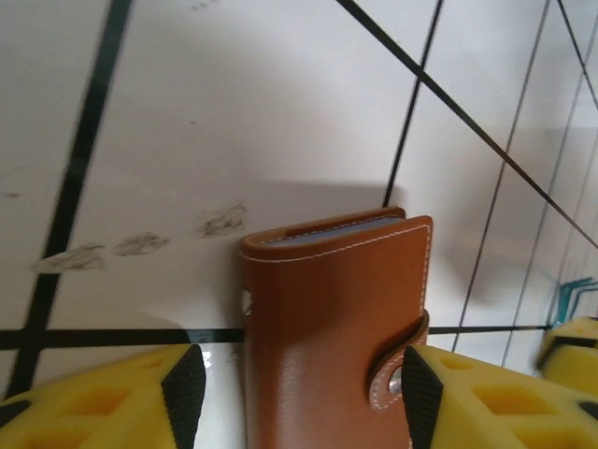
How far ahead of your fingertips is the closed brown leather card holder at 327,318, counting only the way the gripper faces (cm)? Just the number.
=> 1
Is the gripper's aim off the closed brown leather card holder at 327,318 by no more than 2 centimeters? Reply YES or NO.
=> YES
